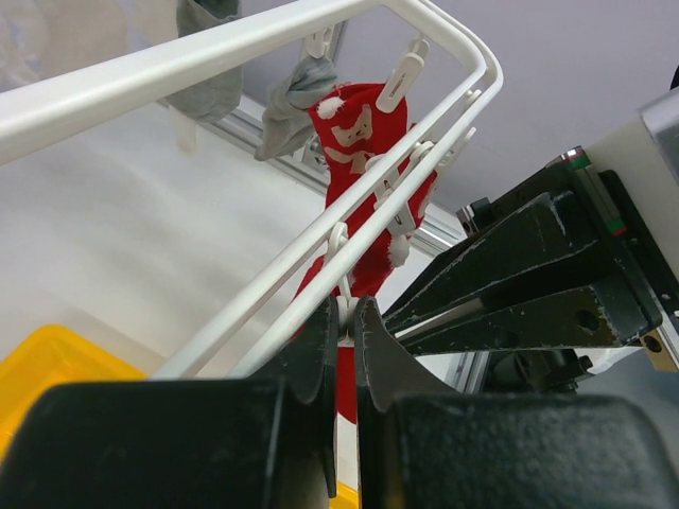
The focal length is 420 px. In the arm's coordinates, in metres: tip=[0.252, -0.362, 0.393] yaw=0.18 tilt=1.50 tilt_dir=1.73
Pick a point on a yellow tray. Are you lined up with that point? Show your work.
Yellow tray: pixel (53, 357)
Going straight down, the gripper lands at: (259, 469)
Error right in the picture ≈ -0.230 m
Error up in the picture ≈ 0.090 m
Picture right, in the arm's axes = (cos(yaw), sin(yaw)) = (cos(0.18), sin(0.18)) = (0.984, 0.179)
Picture up, in the arm's axes = (-sin(yaw), cos(yaw)) = (-0.179, 0.984)
Move = error right × picture right + error up × picture up = -0.230 × (0.984, 0.179) + 0.090 × (-0.179, 0.984) = (-0.242, 0.047) m
New position = tip + move = (0.252, -0.362) + (-0.242, 0.047) = (0.010, -0.315) m
Length of the move = √((-0.242)² + 0.047²) = 0.247 m
Lined up (within 0.02 m)? 0.247 ≥ 0.02, so no
